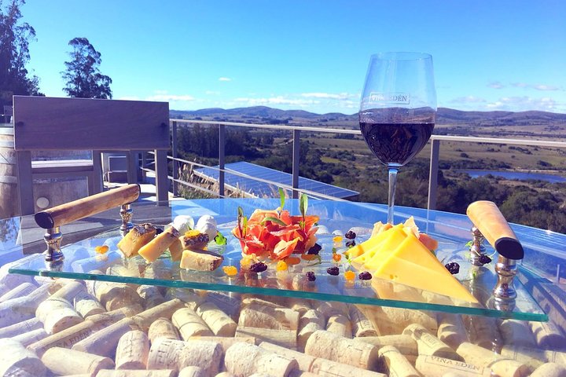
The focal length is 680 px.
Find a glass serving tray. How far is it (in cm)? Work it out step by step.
Location: (296, 274)
Edges: (13, 266), (532, 298)
Apparent size = sqrt((532 - 13)^2 + (298 - 266)^2) = 520 px
True size ≈ 53.0 cm
Depth = focal length * true size / apparent size = 680 * 53.0 / 520 = 69.3 cm
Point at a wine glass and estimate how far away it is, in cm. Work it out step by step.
Location: (397, 111)
Edges: (387, 221), (403, 53)
Apparent size = sqrt((403 - 387)^2 + (221 - 53)^2) = 169 px
True size ≈ 18.6 cm
Depth = focal length * true size / apparent size = 680 * 18.6 / 169 = 74.8 cm
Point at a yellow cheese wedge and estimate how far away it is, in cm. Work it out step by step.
Location: (420, 271)
Edges: (387, 256), (477, 301)
Apparent size = sqrt((477 - 387)^2 + (301 - 256)^2) = 101 px
True size ≈ 9.6 cm
Depth = focal length * true size / apparent size = 680 * 9.6 / 101 = 64.6 cm
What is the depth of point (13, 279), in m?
0.719
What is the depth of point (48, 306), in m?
0.695
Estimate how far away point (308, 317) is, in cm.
67.0
